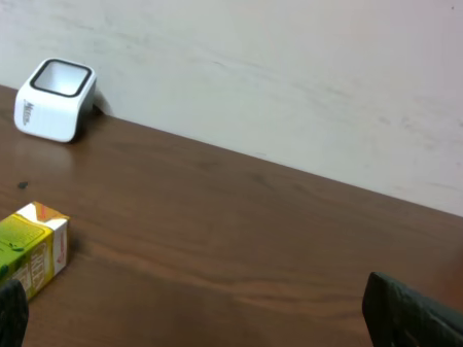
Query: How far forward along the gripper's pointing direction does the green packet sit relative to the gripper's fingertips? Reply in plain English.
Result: Along the gripper's pointing direction, the green packet lies ahead of the fingertips by 118 mm.
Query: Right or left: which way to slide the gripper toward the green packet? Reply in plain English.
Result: The lateral correction needed for the green packet is to the left.
